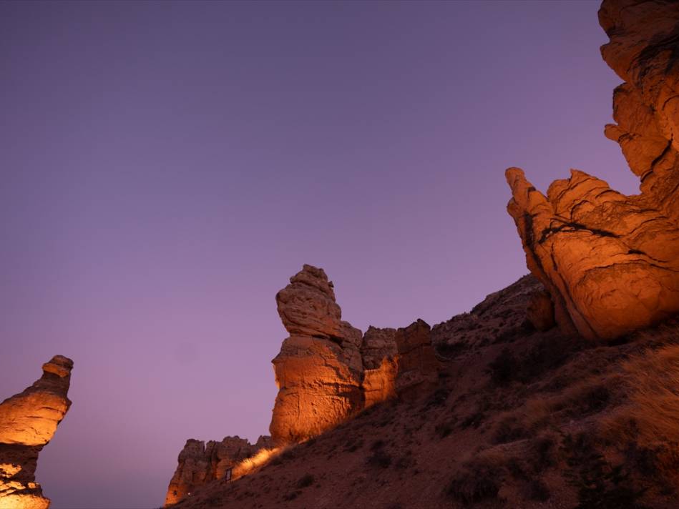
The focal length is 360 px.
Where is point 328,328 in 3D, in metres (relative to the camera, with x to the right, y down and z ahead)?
(-0.91, 5.90, 28.96)

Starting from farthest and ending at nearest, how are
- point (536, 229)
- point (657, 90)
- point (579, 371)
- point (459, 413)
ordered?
point (536, 229)
point (459, 413)
point (579, 371)
point (657, 90)

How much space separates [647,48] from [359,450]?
709 inches

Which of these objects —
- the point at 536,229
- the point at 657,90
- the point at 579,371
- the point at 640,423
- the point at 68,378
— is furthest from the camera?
the point at 68,378

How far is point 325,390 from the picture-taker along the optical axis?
80.8 feet

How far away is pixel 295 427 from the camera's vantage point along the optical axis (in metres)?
23.4

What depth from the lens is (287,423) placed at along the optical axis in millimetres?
23578

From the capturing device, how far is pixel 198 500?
1928 centimetres

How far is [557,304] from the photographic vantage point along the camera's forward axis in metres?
17.4

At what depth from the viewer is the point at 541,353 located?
15717 millimetres

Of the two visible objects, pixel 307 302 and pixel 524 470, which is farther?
pixel 307 302

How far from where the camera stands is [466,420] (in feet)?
41.8

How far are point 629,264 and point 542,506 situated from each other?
1082cm

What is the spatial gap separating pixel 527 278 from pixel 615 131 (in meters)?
24.0

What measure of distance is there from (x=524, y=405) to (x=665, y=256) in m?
7.77

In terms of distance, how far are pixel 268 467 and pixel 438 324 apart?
77.0ft

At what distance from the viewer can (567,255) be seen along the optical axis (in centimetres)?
1486

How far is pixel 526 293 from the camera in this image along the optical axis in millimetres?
31156

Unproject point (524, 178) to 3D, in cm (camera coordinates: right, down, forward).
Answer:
(1006, -415, 1959)

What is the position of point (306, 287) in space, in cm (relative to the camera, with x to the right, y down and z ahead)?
(-278, 282, 3074)

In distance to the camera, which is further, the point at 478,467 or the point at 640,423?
the point at 478,467

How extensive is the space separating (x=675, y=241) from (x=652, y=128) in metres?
4.29

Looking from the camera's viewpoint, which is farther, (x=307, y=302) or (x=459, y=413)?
(x=307, y=302)
